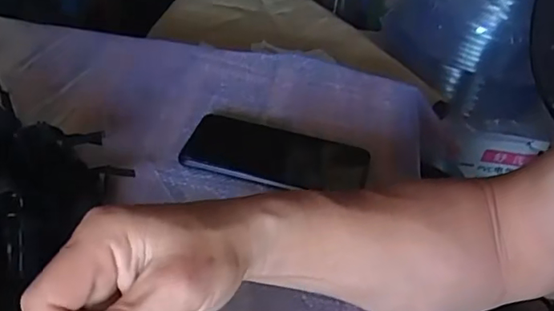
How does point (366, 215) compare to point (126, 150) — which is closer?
point (366, 215)

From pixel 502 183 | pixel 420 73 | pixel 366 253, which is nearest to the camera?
pixel 366 253

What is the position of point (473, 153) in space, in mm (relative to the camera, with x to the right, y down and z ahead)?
(365, -4, 1034)

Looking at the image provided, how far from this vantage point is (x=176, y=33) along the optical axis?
1.054m

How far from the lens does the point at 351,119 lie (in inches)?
22.45

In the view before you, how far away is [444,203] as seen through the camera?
36.9 centimetres

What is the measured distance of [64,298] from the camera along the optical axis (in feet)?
0.761

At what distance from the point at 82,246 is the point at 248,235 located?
8.3 cm

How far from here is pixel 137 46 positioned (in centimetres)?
62.5

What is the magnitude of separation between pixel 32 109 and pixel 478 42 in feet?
2.387

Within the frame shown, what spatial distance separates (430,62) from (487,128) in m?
0.161

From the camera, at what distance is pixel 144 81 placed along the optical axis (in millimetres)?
574

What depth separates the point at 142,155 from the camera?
503 mm

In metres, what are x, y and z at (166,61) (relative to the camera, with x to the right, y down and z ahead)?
(-0.121, -0.103, 0.606)

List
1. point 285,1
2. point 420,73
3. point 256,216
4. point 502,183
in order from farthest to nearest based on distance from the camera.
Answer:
point 285,1 → point 420,73 → point 502,183 → point 256,216

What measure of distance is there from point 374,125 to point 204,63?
0.652 ft

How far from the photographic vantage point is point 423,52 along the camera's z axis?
3.394 ft

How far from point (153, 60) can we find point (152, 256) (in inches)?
15.35

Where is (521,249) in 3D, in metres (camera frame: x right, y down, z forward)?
(0.158, 0.061, 0.359)

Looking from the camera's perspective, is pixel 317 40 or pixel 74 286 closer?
pixel 74 286

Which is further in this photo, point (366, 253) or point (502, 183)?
point (502, 183)

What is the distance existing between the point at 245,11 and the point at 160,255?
3.160 ft

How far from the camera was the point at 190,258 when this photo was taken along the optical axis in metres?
0.253
